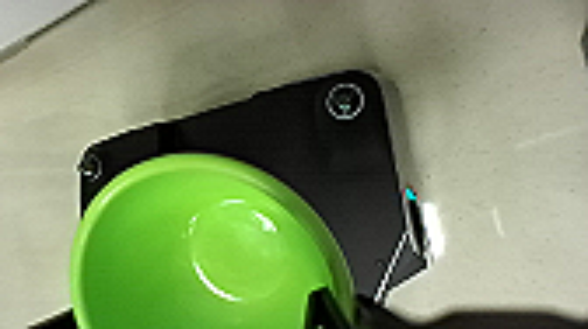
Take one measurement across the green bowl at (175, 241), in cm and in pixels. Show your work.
Real span ≈ 12.9 cm
Edges: (75, 241), (330, 241)
Apparent span = 330 - 75 = 255 px
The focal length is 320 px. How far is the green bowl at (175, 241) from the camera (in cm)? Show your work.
Distance = focal length · real span / apparent span = 320 · 12.9 / 255 = 16.2 cm
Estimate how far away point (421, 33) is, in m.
0.69
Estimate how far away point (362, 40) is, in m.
0.73
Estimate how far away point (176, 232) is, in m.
0.18
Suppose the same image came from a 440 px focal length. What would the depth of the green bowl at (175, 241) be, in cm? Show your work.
Distance = focal length · real span / apparent span = 440 · 12.9 / 255 = 22.3 cm
